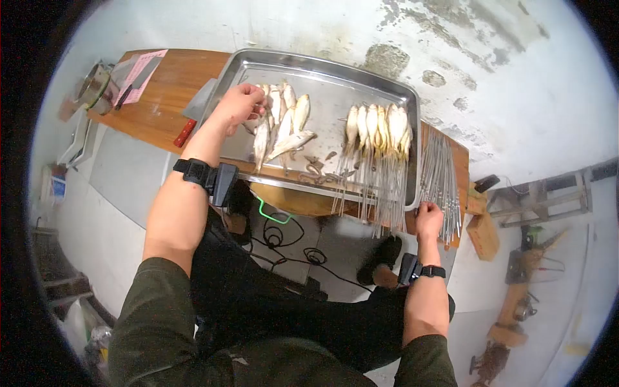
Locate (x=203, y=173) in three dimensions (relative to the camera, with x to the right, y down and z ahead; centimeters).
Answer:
(-19.8, -3.3, 26.0)

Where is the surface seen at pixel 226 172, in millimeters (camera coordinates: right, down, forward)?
(-164, -35, 280)

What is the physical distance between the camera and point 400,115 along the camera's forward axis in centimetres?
48.3

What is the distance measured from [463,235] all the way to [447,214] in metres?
0.544

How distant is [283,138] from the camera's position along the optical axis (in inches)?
18.55

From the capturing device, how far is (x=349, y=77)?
1.763 feet

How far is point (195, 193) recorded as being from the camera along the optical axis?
0.779 ft

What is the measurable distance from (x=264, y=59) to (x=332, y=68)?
255 mm

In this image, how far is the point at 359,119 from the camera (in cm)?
49.3

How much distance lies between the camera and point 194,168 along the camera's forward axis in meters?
0.248

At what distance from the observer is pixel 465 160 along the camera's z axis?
69.6 centimetres

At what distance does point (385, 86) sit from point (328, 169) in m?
0.344

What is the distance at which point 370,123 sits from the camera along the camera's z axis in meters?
0.486

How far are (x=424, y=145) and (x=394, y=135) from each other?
25.7 centimetres

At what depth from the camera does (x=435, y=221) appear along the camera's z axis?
442 mm

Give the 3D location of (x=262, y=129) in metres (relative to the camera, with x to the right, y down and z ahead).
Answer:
(-0.172, -0.163, 0.456)
